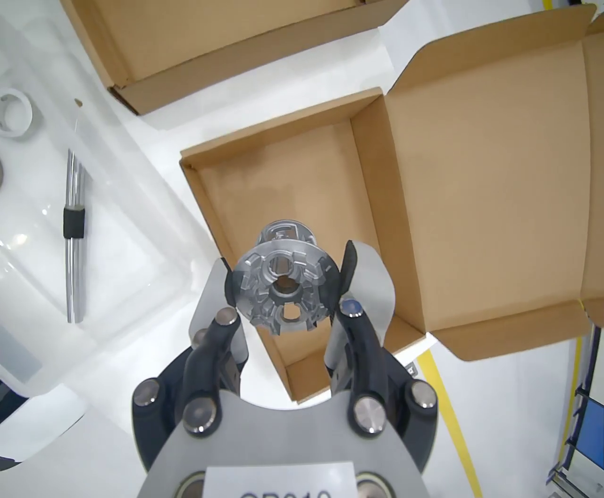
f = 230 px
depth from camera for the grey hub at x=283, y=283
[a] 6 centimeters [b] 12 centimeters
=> b
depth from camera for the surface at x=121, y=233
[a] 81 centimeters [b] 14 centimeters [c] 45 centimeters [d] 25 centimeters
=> d
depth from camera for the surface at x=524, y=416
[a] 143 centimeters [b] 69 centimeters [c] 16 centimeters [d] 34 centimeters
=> a
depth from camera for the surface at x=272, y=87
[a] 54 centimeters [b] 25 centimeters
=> b
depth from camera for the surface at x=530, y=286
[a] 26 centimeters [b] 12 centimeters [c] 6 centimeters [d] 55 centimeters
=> a
